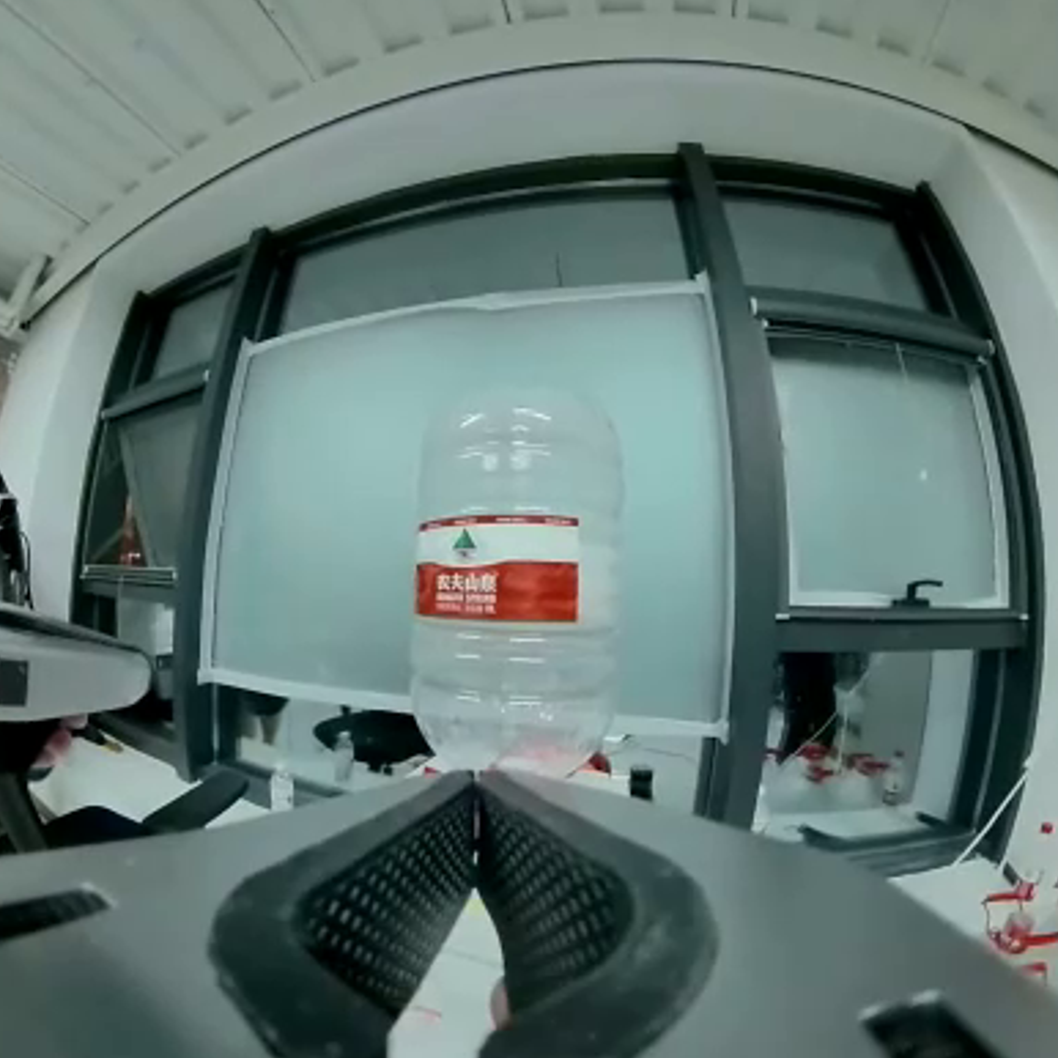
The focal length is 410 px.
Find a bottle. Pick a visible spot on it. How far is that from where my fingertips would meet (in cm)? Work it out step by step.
Where the fingertips would meet: at (459, 752), depth ≈ 10.7 cm
Bottle: at (519, 483), depth ≈ 37.6 cm
Ahead = object depth − fingertip depth = 37.6 − 10.7 = 26.9 cm
Right of the fingertips ≈ 3.9 cm
Down from the fingertips ≈ -12.2 cm
Straight-line distance = √(ahead² + right² + down²) = √(26.9² + 3.9² + (-12.2)²) = 29.8 cm
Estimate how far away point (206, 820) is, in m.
0.544
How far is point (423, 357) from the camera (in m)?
1.155
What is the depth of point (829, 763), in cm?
108.1
